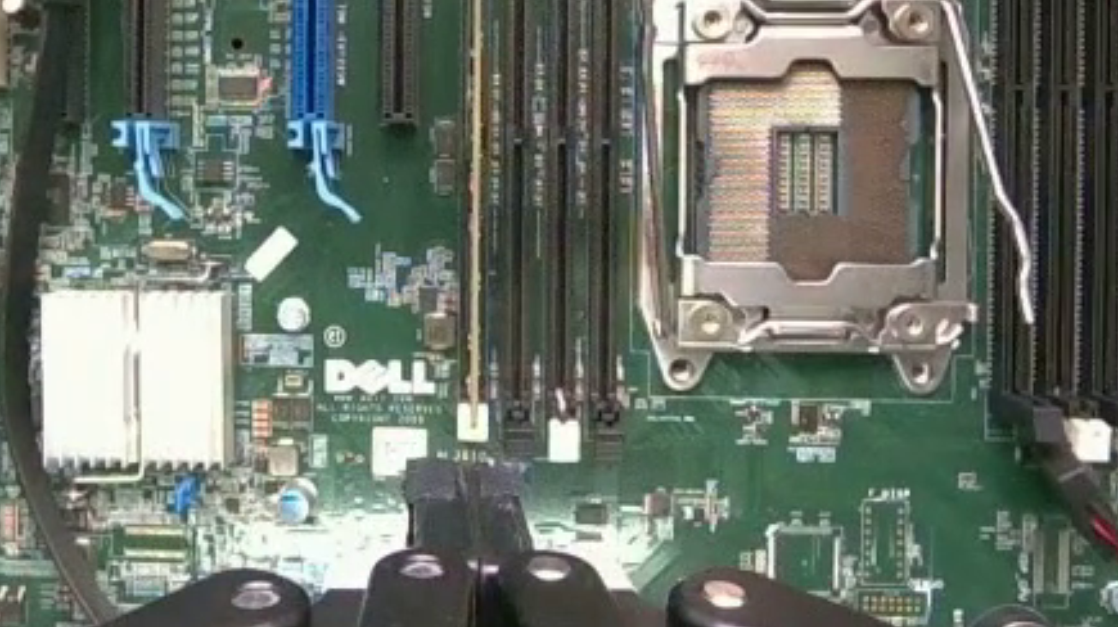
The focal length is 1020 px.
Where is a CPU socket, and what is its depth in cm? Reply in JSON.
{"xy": [808, 137], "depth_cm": 23.7}
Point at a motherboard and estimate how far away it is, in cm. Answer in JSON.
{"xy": [636, 52], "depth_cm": 24.0}
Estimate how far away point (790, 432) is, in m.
0.240
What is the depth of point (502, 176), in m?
0.241
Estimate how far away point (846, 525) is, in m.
0.239
